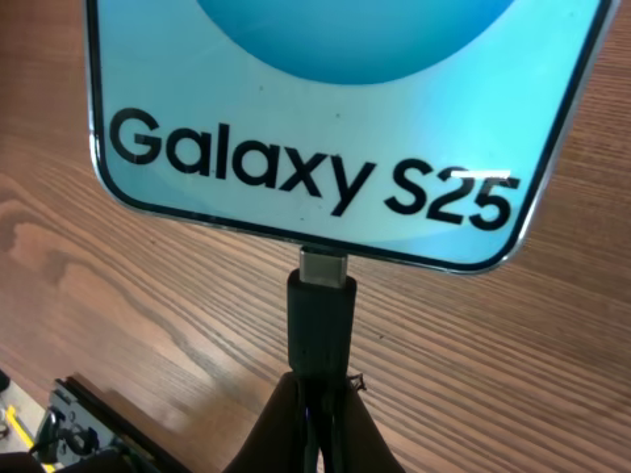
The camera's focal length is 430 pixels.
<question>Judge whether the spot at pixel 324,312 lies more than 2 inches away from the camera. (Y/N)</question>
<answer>Y.</answer>
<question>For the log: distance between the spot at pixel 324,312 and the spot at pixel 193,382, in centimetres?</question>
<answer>Straight line: 36.0 centimetres.</answer>
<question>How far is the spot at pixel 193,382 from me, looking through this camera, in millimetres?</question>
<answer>I'd estimate 400 millimetres.</answer>
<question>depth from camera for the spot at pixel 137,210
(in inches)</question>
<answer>The spot at pixel 137,210 sits about 2.8 inches away.</answer>
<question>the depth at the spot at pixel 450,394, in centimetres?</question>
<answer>The depth is 29.4 centimetres.</answer>
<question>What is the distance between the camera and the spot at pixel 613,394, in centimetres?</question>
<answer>25.2 centimetres, roughly.</answer>
